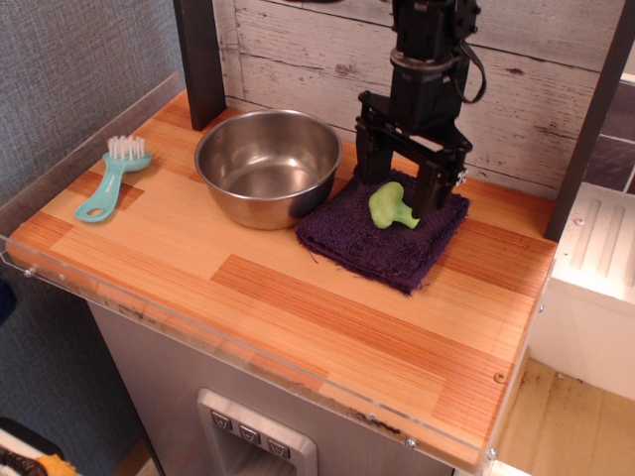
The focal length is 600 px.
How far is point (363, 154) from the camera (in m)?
0.450
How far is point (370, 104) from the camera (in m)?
0.434
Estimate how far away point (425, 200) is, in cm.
41.4
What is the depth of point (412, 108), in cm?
39.7
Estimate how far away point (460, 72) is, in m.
0.402
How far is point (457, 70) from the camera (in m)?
0.399
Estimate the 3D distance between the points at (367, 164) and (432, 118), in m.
0.065
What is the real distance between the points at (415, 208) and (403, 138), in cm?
5.1
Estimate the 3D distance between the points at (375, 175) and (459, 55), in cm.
11.1
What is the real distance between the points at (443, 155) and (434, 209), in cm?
5.1
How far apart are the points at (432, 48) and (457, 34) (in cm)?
1.8
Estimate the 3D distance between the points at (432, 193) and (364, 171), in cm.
6.8
